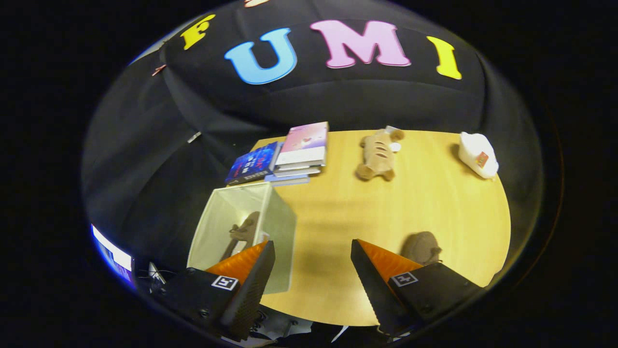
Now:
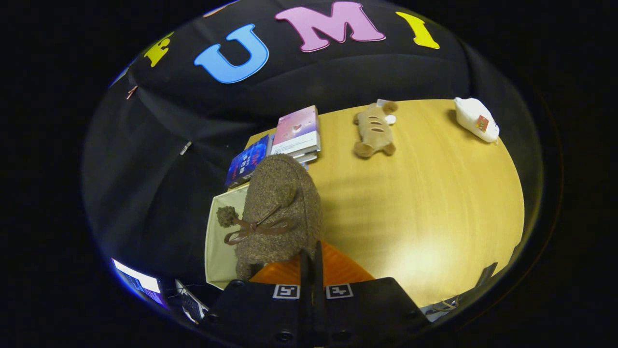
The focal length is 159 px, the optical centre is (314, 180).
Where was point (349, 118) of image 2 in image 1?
[356, 139]
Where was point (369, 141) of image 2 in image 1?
[371, 165]
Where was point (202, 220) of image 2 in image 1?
[192, 209]
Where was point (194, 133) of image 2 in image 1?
[206, 124]
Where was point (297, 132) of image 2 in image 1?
[306, 144]
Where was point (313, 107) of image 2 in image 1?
[325, 123]
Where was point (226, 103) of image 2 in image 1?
[244, 102]
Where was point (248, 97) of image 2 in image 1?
[266, 102]
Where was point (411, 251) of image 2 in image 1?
hidden
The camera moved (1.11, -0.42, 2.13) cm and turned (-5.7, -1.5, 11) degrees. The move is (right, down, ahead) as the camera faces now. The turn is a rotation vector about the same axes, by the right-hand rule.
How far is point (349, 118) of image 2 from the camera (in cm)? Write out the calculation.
Same point in image 1: (356, 139)
Lens distortion: too large to triangulate
Estimated depth ≈ 58.8 cm
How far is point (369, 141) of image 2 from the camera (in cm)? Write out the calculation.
Same point in image 1: (371, 165)
Lens distortion: too large to triangulate
Estimated depth ≈ 40.7 cm
